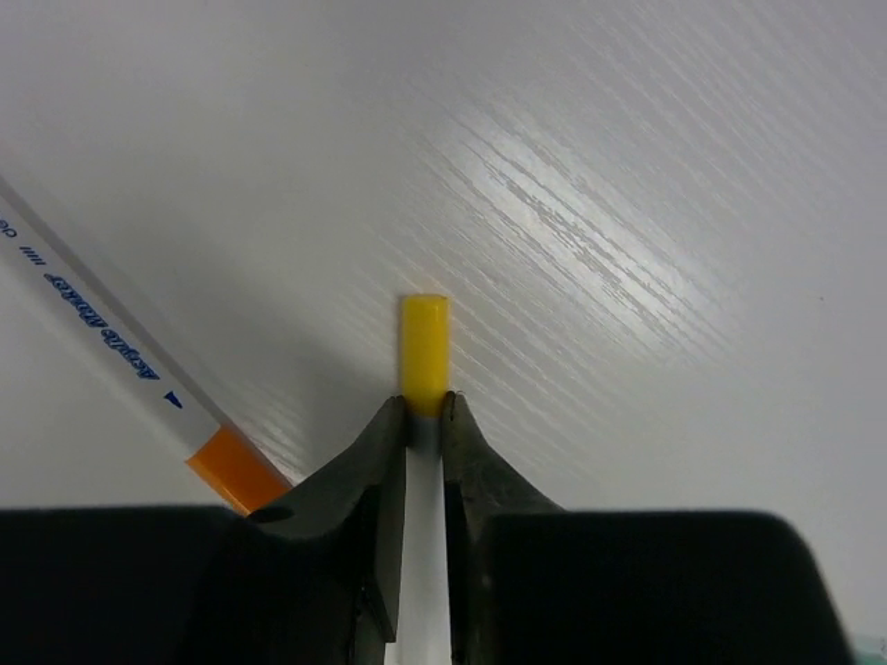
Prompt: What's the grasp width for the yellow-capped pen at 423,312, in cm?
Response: 1.3 centimeters.

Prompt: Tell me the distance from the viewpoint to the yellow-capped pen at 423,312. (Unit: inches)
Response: 5.6 inches.

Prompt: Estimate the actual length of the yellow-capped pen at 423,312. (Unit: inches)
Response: 1.3 inches.

